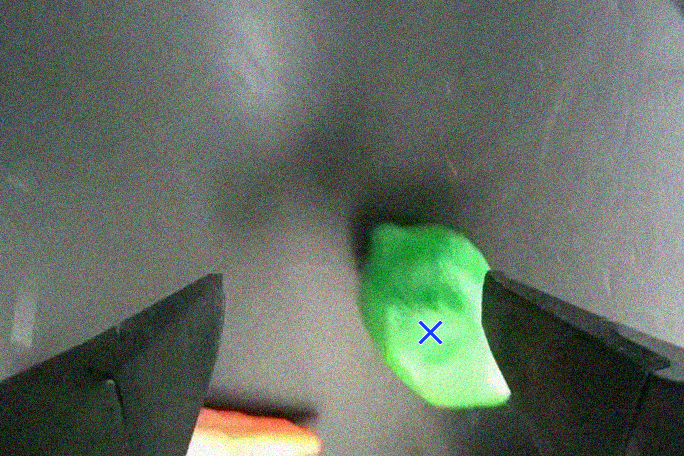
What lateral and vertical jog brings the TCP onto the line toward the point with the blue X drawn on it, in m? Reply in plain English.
0.023 m right and 0.022 m down should do it.

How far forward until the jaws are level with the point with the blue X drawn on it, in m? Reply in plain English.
0.014 m in the pointing direction.

